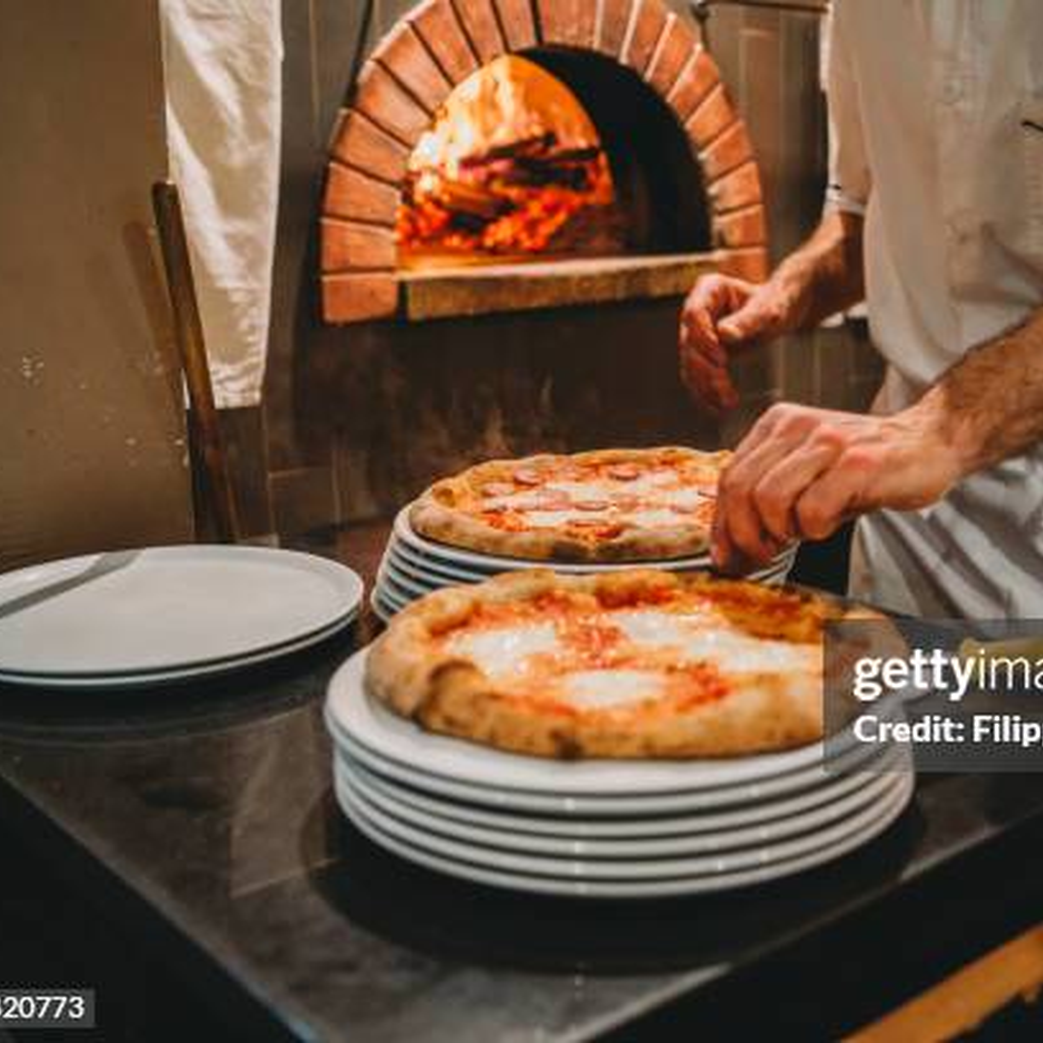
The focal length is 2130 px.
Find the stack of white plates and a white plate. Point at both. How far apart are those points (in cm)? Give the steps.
Stack of white plates: pixel (602, 806), depth: about 112.3 cm
White plate: pixel (602, 801), depth: about 112.2 cm
Offset across the image: about 0.3 cm
Depth offset = 112.3 - 112.2 = 0.1 cm
Straight-line distance = sqrt(offset across the image^2 + depth offset^2) = sqrt(0.3^2 + 0.1^2) = 0.3 cm
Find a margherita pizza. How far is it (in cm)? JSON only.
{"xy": [612, 663], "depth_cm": 132.6}
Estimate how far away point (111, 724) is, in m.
1.411
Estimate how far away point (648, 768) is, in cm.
115.0
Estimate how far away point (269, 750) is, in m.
1.364
